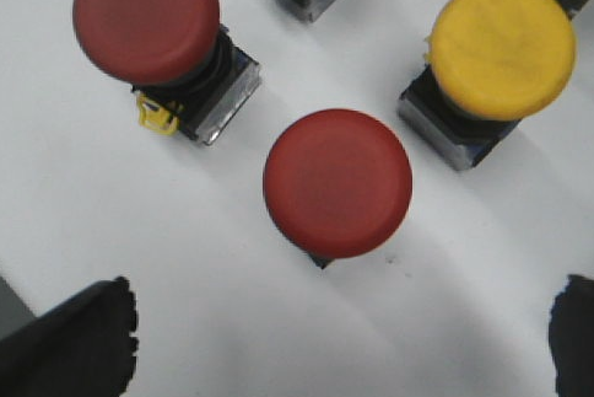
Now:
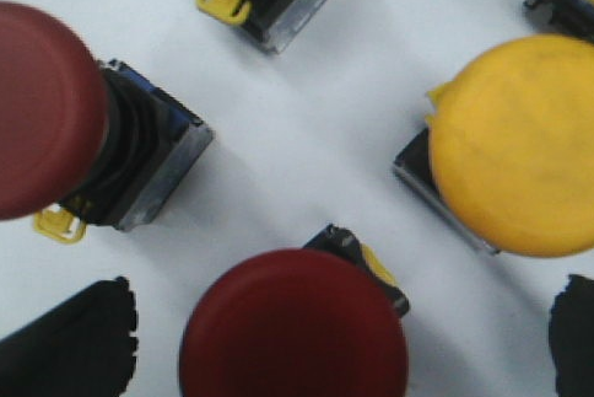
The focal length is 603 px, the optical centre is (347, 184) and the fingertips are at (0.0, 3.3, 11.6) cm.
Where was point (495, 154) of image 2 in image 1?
[471, 49]
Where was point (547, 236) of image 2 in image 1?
[504, 100]
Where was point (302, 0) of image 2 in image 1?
out of view
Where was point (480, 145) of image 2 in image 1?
[462, 43]
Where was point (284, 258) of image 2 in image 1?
[335, 112]
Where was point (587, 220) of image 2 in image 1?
[529, 91]
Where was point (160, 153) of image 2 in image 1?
[229, 79]
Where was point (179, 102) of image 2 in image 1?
[240, 49]
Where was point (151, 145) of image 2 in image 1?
[226, 70]
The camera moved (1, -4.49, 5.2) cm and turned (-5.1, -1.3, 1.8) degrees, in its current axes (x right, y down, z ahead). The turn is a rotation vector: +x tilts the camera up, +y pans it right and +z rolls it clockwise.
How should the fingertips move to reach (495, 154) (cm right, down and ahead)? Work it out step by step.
In image 1: (471, 49)
Lens distortion: small
Corrected for the turn = (471, 49) rotated by (5.1, 1.3, -1.8) degrees = (483, -14)
Parallax in y = -14 - 154 = -168 px
Pixels from centre = -14 - 184 = -198 px
Depth = (focal length * move down - pixels from centre * move ahead) / parallax = (603 * (-4.49) - (-198) * 5.2) / (-168) = (-2707.47 - (-1029.6)) / (-168) = -1677.87 / (-168) = 10.0 cm
Right of the camera = (x - centre x) * depth / focal length = (495 - 347) * 10.0 / 603 = 2.5 cm
Down from the camera = (y - centre y) * depth / focal length = (154 - 184) * 10.0 / 603 = -0.5 cm
From the fingertips = (right, down, depth) - fingertips = (2.5, -0.5, 10.0) - (0.0, 3.3, 11.6) = (2.5, -3.8, -1.6) cm
Would the fingertips close on that exact spot? no
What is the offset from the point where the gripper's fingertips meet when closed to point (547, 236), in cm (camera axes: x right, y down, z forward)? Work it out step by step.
In image 1: (504, 100)
Lens distortion: small
Corrected for the turn = (504, 100) rotated by (5.1, 1.3, -1.8) degrees = (518, 38)
Parallax in y = 38 - 236 = -198 px
Pixels from centre = 38 - 184 = -146 px
Depth = (focal length * move down - pixels from centre * move ahead) / parallax = (603 * (-4.49) - (-146) * 5.2) / (-198) = (-2707.47 - (-759.2)) / (-198) = -1948.27 / (-198) = 9.8 cm
Right of the camera = (x - centre x) * depth / focal length = (547 - 347) * 9.8 / 603 = 3.3 cm
Down from the camera = (y - centre y) * depth / focal length = (236 - 184) * 9.8 / 603 = 0.8 cm
From the fingertips = (right, down, depth) - fingertips = (3.3, 0.8, 9.8) - (0.0, 3.3, 11.6) = (3.3, -2.5, -1.8) cm
Would the fingertips close on that exact spot? no
